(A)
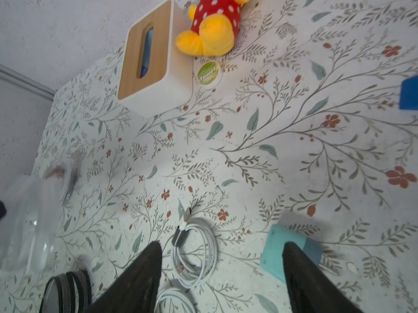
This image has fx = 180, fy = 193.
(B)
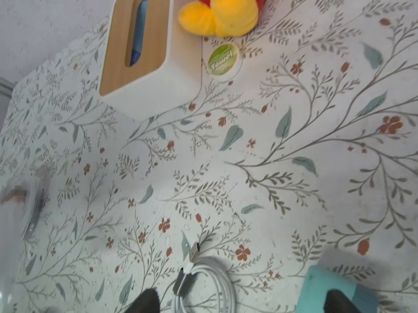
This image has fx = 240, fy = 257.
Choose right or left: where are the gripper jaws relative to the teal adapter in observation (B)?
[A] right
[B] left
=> [B]
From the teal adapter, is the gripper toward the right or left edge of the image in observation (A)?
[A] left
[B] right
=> [A]
